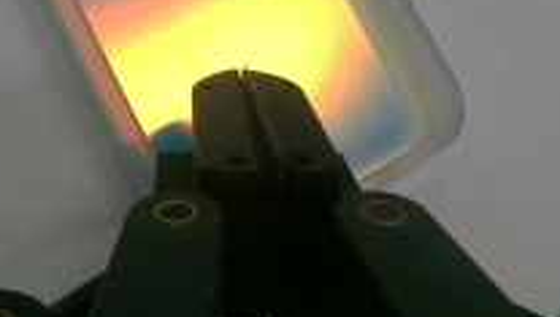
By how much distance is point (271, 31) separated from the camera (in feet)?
0.400

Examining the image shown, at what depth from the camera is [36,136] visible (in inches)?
4.03

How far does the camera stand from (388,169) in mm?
130

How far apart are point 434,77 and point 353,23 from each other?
27mm

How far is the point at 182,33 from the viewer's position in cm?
11.2

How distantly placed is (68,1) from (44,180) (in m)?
0.037

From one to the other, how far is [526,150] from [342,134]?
5.7 centimetres

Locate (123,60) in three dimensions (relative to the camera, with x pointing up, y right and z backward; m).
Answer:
(0.018, -0.030, -0.108)

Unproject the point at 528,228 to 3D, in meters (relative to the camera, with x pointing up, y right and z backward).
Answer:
(-0.016, 0.057, -0.151)

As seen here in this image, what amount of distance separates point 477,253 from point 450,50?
0.160ft

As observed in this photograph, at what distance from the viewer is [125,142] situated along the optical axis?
11.0 centimetres

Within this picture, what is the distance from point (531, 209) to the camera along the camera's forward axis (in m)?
0.153

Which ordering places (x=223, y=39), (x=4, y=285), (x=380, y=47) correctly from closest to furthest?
1. (x=4, y=285)
2. (x=223, y=39)
3. (x=380, y=47)

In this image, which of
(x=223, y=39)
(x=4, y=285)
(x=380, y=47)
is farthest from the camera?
(x=380, y=47)

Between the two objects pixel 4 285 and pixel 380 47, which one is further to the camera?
pixel 380 47

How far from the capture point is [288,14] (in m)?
0.125

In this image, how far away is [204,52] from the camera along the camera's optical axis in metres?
0.114

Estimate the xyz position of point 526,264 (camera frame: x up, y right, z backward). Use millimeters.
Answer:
(-24, 56, -148)

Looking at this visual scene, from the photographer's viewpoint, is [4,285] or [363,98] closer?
[4,285]

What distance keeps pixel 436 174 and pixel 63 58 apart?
87mm

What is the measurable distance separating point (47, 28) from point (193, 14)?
0.029m

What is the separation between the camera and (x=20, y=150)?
0.100 metres
